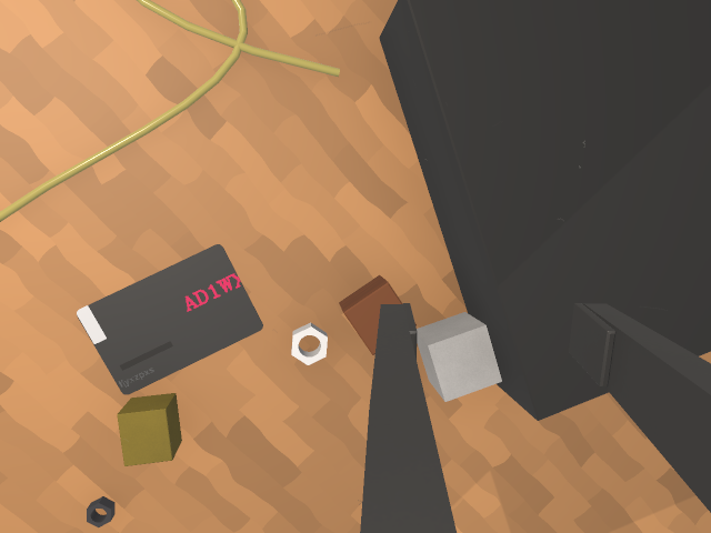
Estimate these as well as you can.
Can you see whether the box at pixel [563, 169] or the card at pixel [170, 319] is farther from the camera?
card
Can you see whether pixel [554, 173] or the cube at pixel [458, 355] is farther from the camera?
cube at pixel [458, 355]
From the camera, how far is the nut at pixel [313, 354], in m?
0.279
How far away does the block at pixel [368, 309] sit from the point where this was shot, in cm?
25.8
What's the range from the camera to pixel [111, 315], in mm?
269
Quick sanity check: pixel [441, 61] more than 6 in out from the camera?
yes
